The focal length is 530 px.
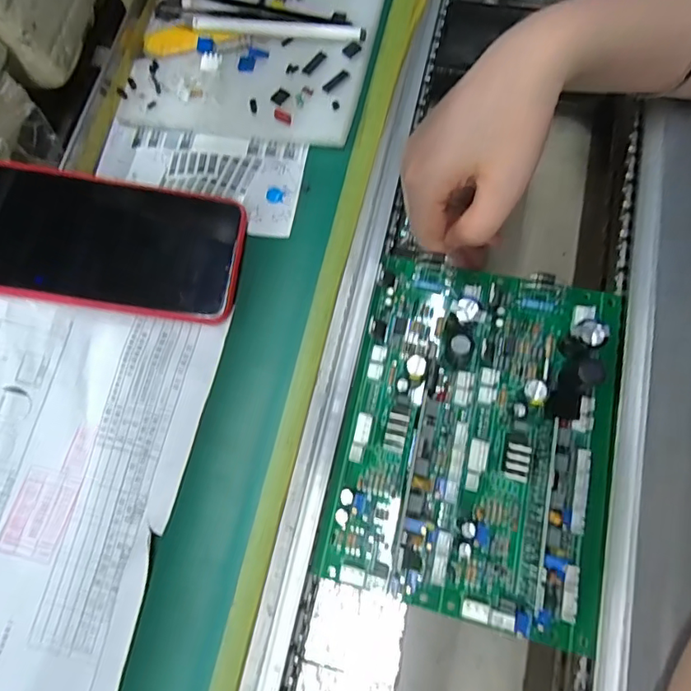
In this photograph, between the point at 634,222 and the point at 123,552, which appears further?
the point at 634,222

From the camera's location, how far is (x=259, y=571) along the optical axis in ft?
0.88

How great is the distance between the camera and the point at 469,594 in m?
0.27

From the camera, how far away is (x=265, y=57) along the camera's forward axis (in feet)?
1.08

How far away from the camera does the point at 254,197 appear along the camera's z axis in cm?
31.8

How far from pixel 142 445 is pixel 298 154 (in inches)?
7.68

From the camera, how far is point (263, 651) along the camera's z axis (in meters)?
0.27

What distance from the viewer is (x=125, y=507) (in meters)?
0.28

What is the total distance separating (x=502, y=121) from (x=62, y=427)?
28.0 centimetres

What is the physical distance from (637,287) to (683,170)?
78mm

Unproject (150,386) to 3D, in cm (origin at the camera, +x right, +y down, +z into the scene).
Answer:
(-11.0, 2.2, 29.5)

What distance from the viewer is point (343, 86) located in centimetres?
31.3

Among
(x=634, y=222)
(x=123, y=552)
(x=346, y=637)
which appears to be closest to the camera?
(x=123, y=552)

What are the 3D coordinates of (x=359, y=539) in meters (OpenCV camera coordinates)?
(0.006, 0.098, 0.282)

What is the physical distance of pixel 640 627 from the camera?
10.04 inches

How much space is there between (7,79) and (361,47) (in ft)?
0.86

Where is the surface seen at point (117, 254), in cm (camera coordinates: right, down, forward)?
(-12.9, -5.2, 28.8)

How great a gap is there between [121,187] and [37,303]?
8.1 cm

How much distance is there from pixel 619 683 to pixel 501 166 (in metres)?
0.24

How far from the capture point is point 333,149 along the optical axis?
31.4cm

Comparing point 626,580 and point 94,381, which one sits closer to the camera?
point 626,580

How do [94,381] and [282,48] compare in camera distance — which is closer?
[94,381]

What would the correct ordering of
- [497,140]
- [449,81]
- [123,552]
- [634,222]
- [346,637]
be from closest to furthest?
[497,140] → [123,552] → [634,222] → [346,637] → [449,81]
